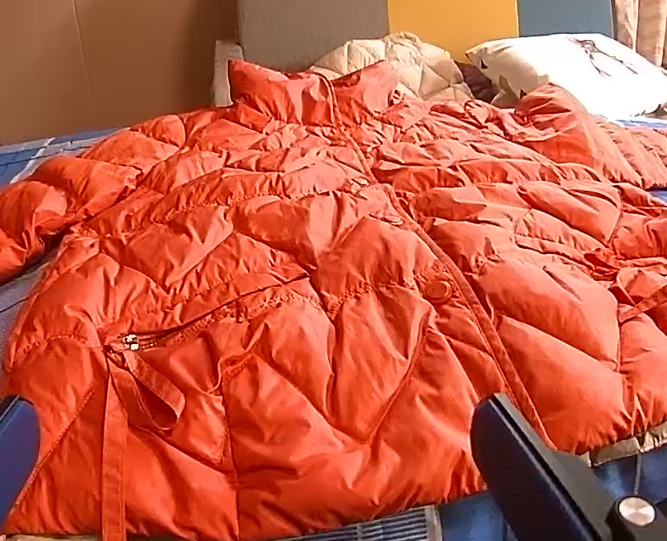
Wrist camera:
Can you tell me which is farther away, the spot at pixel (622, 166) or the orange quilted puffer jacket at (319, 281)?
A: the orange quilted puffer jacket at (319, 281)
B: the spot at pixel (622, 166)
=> B
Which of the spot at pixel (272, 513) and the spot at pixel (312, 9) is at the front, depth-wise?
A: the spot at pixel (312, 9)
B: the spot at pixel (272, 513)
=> B
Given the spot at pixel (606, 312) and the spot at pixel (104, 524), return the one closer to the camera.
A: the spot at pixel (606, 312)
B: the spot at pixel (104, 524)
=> B
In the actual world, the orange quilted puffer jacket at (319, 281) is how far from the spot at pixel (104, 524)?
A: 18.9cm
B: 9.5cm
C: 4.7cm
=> A
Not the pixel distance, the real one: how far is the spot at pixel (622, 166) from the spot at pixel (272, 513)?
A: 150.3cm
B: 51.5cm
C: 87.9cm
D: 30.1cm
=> B
